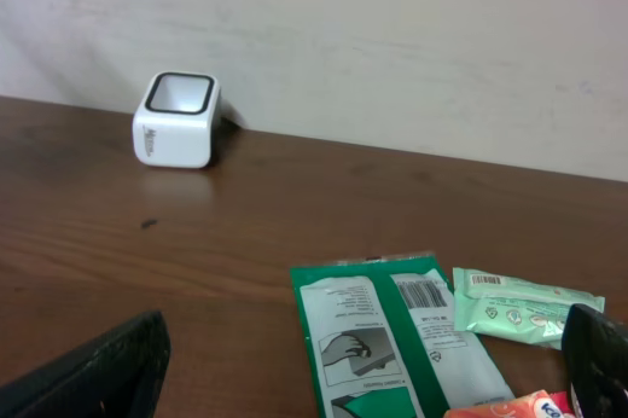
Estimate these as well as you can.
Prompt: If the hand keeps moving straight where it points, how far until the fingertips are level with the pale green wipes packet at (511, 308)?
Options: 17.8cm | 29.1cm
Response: 17.8cm

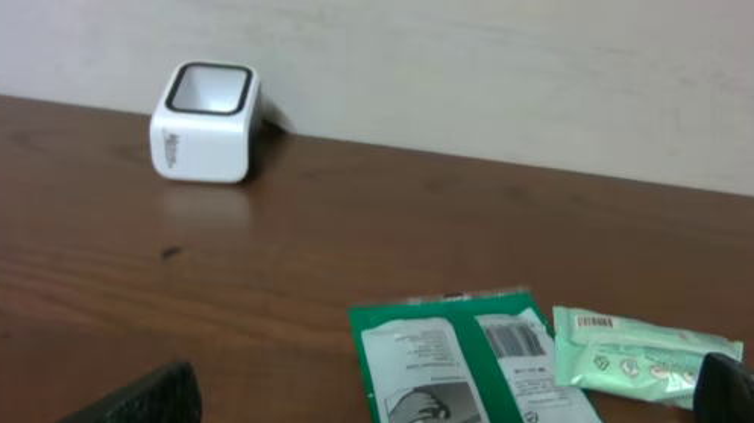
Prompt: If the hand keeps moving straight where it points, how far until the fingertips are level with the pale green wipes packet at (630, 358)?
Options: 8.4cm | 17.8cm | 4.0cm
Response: 17.8cm

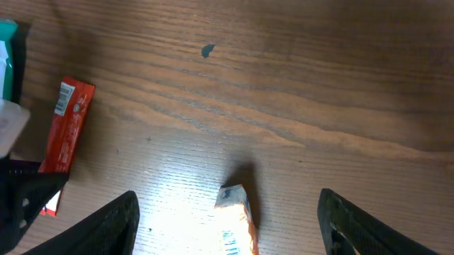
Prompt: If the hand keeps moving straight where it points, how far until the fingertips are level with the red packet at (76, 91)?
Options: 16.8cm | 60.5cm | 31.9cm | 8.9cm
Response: 16.8cm

